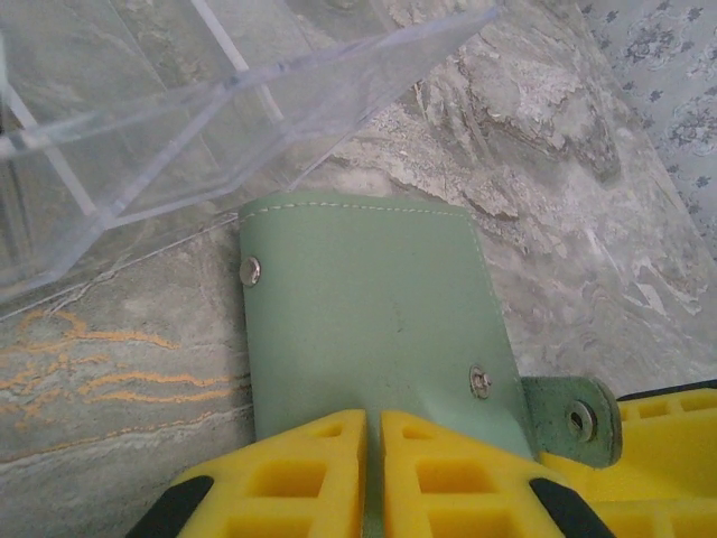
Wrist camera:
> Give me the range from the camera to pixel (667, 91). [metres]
0.479 m
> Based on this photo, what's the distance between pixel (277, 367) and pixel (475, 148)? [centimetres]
13.1 cm
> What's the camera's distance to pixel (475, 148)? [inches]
7.0 in
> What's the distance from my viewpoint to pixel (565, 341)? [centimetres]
16.9 cm
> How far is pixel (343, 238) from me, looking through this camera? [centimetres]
9.5 cm
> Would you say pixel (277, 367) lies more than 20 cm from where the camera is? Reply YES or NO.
NO
